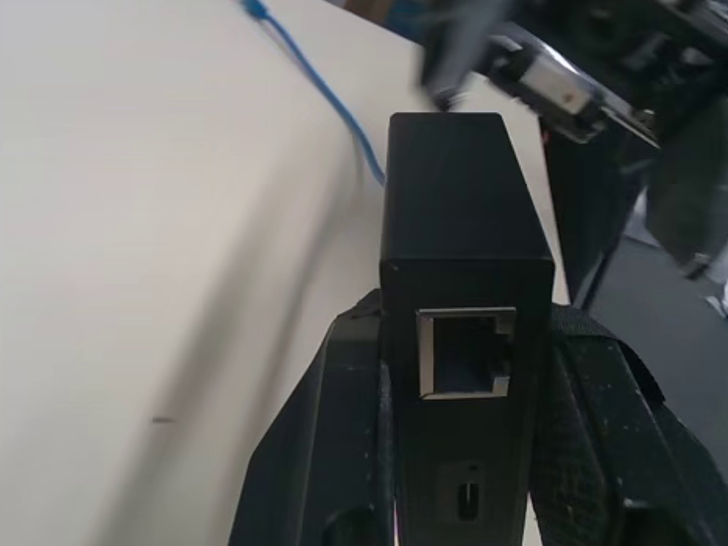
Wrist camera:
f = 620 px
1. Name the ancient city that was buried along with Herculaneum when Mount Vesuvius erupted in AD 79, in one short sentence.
Pompeii was buried along with Herculaneum.
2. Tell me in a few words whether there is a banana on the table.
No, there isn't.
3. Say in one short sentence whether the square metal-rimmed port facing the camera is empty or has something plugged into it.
The square metal-rimmed port is empty.
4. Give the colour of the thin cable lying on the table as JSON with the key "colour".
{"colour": "blue"}
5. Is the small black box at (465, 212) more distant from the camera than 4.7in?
no
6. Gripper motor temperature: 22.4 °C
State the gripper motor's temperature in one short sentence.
The gripper motor is at 22.4 °C.
